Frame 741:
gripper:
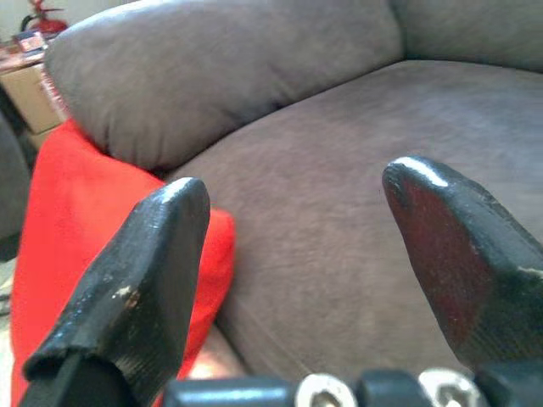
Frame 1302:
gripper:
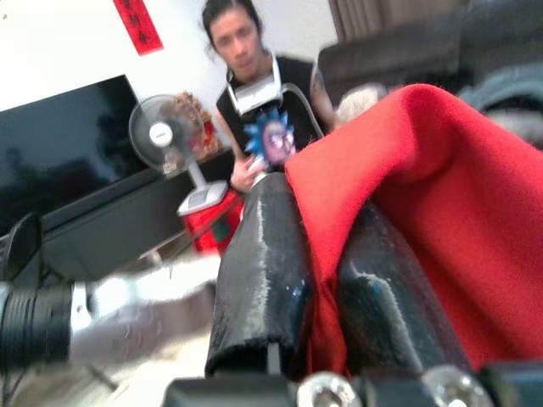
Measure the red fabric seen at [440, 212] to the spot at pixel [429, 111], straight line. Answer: approx. 2.2 cm
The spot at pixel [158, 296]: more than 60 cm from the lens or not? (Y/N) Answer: N
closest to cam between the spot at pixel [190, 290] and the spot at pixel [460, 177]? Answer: the spot at pixel [460, 177]
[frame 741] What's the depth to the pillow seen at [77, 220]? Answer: approx. 33.8 cm
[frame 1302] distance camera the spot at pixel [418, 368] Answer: approx. 6.1 cm
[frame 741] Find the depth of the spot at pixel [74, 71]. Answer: approx. 40.9 cm
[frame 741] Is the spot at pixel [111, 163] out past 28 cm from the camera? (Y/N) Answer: Y
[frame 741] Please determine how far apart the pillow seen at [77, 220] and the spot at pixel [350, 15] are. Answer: approx. 51.6 cm
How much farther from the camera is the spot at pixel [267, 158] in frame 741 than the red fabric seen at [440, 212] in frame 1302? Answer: 30.9 cm
